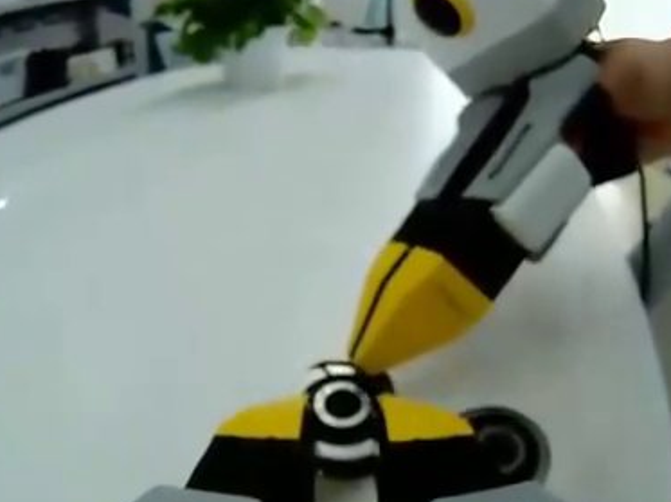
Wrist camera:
Straight-line distance, the spot at (563, 351) to the wheel at (344, 409)?
A) 11.8cm
B) 21.3cm
A
Which of the spot at (562, 319) and the spot at (497, 11) is at the front, depth-wise?
A) the spot at (497, 11)
B) the spot at (562, 319)
A
What's the camera's distance to the wheel at (344, 409)?
A) 18.7cm
B) 12.6cm
B
What's the camera depth reading for the spot at (277, 65)?
A) 22.0cm
B) 71.5cm
C) 128.8cm
D) 39.7cm
B
What's the depth to the spot at (371, 92)?
A) 228.0cm
B) 421.0cm
C) 66.8cm
D) 123.4cm
C
